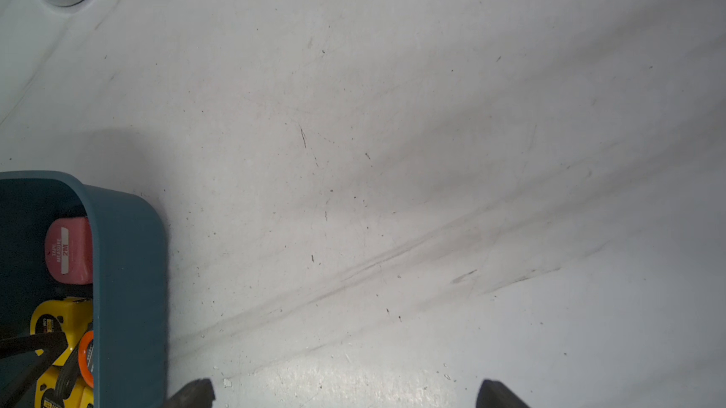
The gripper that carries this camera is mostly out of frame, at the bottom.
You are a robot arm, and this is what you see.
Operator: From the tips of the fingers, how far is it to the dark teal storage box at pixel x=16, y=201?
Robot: 33.8 cm
